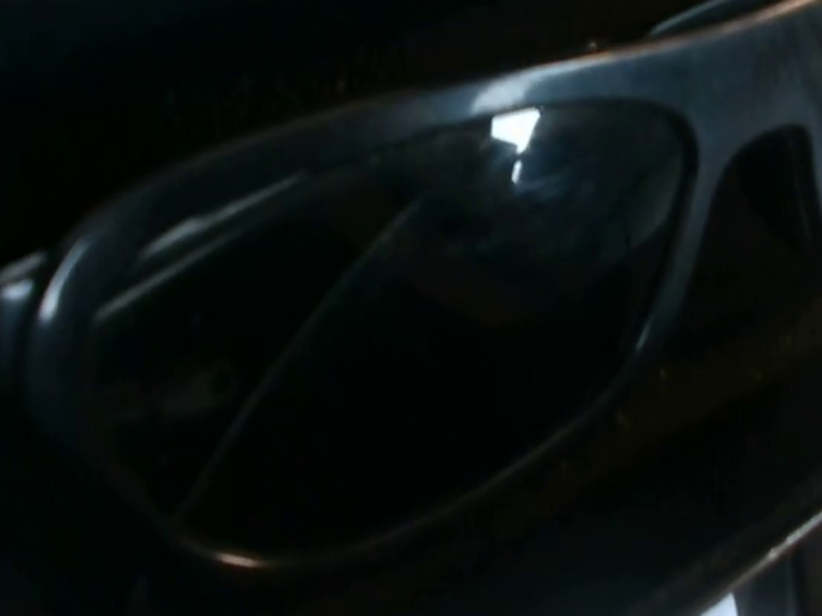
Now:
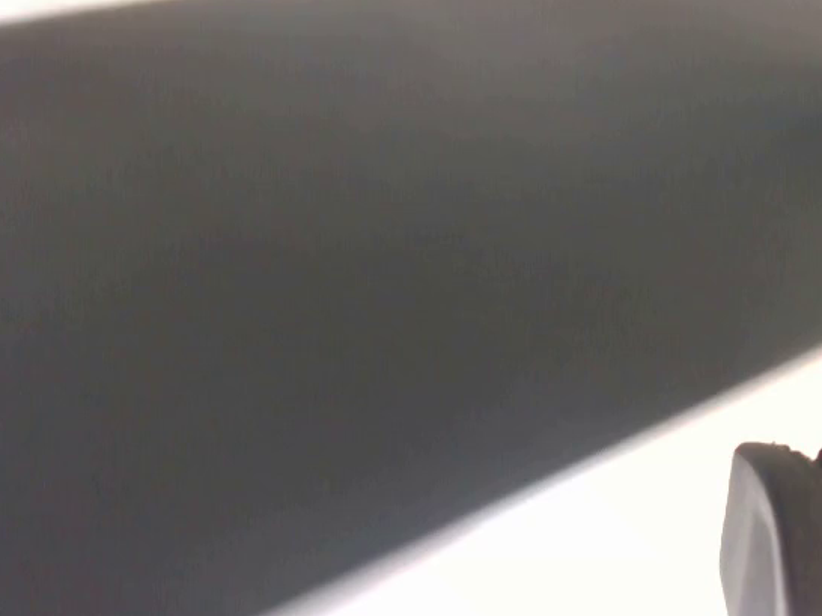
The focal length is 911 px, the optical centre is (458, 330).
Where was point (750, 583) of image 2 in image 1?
on the gripper
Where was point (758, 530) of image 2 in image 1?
on the gripper
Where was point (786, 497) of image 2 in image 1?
on the gripper
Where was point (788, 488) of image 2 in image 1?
on the gripper
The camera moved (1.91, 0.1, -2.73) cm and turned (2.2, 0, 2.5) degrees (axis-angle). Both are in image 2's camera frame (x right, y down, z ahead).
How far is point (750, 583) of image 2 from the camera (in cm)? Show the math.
In image 1: it moves with the camera, so can't triangulate
Estimated depth ≈ 10.3 cm
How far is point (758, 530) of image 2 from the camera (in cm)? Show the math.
In image 1: it moves with the camera, so can't triangulate
Estimated depth ≈ 10.0 cm
